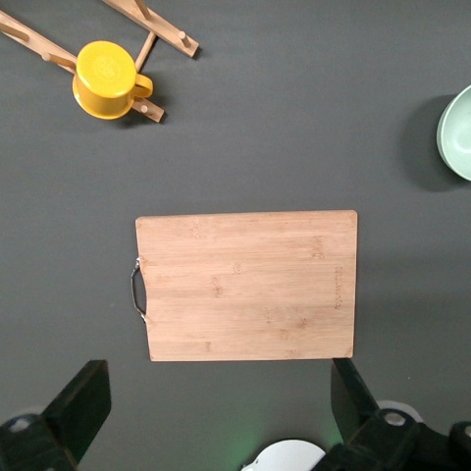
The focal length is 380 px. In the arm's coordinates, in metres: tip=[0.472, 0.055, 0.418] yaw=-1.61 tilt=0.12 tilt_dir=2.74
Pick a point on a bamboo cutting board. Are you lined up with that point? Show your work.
Bamboo cutting board: pixel (252, 285)
Spot straight below the gripper: (250, 226)
Gap right in the picture ≈ 0.002 m
Gap up in the picture ≈ -0.092 m
Picture right, in the arm's axes = (cos(yaw), sin(yaw)) = (cos(-1.61), sin(-1.61)) = (-0.039, -0.999)
Picture up, in the arm's axes = (-sin(yaw), cos(yaw)) = (0.999, -0.039)
Move = gap right × picture right + gap up × picture up = 0.002 × (-0.039, -0.999) + (-0.092) × (0.999, -0.039) = (-0.092, 0.002) m
New position = tip + move = (0.472, 0.055) + (-0.092, 0.002) = (0.380, 0.057) m
Distance to move = √((-0.092)² + 0.002²) = 0.092 m
Lined up (within 0.02 m)? 0.092 ≥ 0.02, so no
